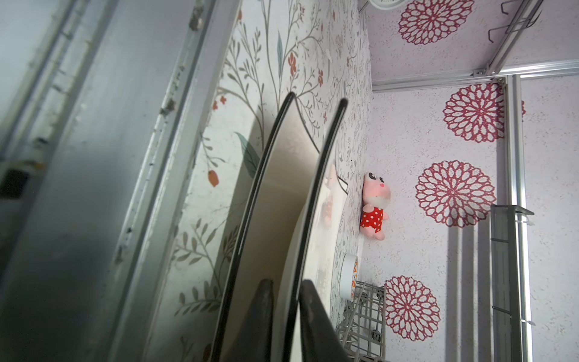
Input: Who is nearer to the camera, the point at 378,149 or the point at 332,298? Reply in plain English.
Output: Between the point at 378,149 and the point at 332,298, the one more in the foreground is the point at 332,298.
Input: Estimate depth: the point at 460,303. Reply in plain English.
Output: The distance from the camera to the point at 460,303 is 23.5 inches.
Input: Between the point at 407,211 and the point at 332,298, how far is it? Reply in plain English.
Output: The straight-line distance between the point at 332,298 and the point at 407,211 is 18.8 inches.
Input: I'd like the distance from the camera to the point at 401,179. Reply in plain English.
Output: The camera sees the point at 401,179 at a depth of 29.1 inches.
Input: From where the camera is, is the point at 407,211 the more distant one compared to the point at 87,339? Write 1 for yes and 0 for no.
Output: 1
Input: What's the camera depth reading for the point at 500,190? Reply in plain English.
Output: Looking through the camera, the point at 500,190 is about 24.3 inches away.
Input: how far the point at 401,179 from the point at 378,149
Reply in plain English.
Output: The straight-line distance between the point at 401,179 and the point at 378,149 is 5.4 inches.
